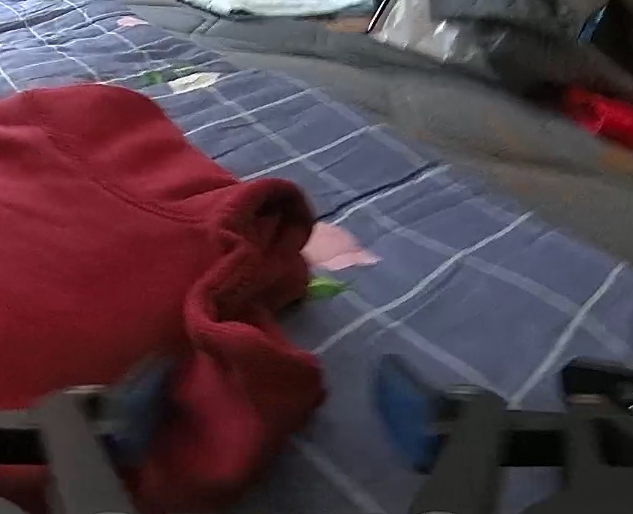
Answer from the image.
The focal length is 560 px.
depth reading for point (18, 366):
0.147 m
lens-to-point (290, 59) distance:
0.649 m
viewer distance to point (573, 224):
0.395 m
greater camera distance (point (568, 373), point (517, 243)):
point (517, 243)
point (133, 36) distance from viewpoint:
0.528 m
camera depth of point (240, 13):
0.808 m
